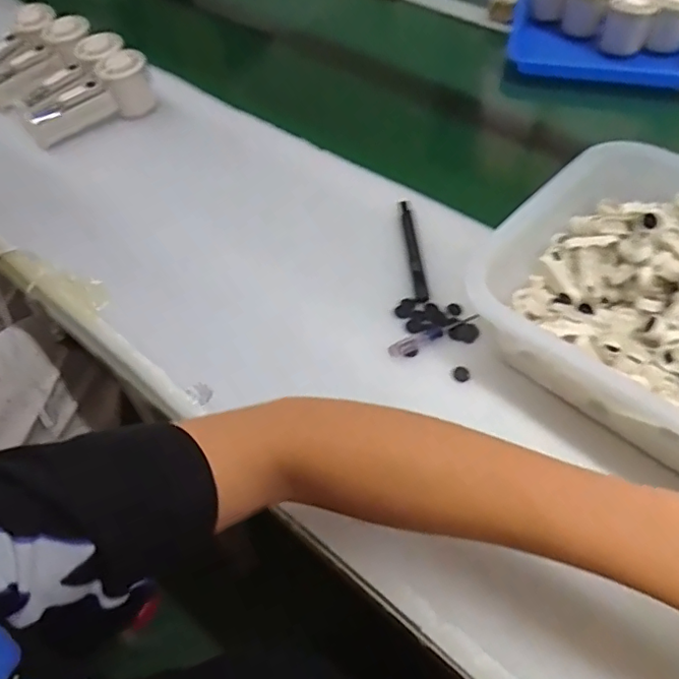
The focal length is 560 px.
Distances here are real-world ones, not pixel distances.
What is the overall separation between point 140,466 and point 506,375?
12.20 inches

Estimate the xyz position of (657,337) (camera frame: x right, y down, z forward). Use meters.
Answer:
(0.251, -0.001, 0.446)

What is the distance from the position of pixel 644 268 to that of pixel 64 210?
2.393ft

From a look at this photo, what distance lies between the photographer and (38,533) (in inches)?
9.34

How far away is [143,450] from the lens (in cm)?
27.7

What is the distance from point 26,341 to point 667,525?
630mm

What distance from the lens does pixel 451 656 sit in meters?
0.341

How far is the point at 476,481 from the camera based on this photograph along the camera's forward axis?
281 mm

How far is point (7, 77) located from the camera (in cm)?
71.6

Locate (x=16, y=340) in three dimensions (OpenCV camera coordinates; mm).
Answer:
(-361, 1, 632)

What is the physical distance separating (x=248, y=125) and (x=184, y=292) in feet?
0.940

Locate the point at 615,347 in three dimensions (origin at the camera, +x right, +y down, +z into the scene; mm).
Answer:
(216, 6, 441)

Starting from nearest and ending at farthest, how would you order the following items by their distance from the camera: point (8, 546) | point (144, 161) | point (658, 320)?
point (8, 546) < point (658, 320) < point (144, 161)

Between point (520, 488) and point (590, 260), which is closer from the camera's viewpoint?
point (520, 488)

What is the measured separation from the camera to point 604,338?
44.3 cm

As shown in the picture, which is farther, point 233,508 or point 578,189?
point 578,189

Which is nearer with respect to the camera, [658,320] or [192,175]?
[658,320]

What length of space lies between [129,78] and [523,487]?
2.082ft

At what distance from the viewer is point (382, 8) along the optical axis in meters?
1.194

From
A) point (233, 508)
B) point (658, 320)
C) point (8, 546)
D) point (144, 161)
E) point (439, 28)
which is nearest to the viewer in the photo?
point (8, 546)

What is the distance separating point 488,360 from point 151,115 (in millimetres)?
519

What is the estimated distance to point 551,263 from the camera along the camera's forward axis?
471mm

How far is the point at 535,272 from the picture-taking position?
484 mm
